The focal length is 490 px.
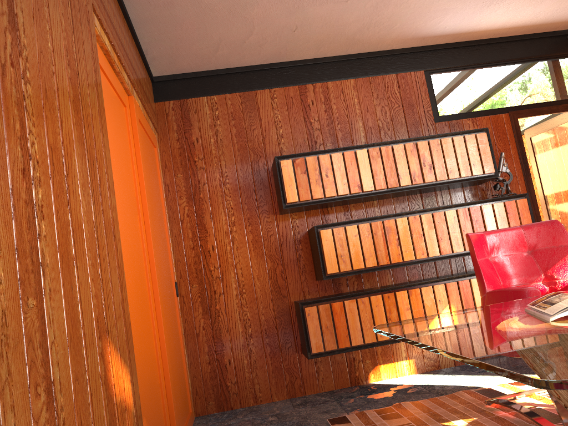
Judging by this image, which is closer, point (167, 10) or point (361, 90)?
point (167, 10)

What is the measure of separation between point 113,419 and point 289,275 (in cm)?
235

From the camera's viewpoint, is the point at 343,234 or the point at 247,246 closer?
the point at 343,234

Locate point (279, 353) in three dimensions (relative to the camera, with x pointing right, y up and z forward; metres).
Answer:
(-0.04, -1.04, 3.65)

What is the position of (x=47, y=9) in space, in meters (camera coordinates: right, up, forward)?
(-0.68, 0.58, 1.42)

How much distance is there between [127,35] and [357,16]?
5.14 feet

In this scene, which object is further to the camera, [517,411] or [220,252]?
[220,252]

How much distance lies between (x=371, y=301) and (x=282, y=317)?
0.69m

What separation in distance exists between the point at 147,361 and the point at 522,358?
1.79 metres

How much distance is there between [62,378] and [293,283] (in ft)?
8.82

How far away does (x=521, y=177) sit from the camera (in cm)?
404

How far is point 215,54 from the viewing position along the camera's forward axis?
11.9 feet

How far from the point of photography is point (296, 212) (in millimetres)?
3815

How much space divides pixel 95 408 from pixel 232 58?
2983mm

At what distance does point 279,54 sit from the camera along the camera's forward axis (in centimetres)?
381

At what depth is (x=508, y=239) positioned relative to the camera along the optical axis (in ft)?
9.29

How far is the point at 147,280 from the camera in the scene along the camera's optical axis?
266cm

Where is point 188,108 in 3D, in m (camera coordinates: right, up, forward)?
(-0.75, 0.81, 3.85)

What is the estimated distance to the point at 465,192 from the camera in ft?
13.0

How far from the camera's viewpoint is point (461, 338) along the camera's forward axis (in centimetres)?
138

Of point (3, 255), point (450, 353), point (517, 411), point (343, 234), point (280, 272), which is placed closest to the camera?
point (3, 255)

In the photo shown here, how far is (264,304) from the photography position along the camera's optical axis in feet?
12.1

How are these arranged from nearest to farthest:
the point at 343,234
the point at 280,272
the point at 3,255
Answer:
the point at 3,255
the point at 343,234
the point at 280,272
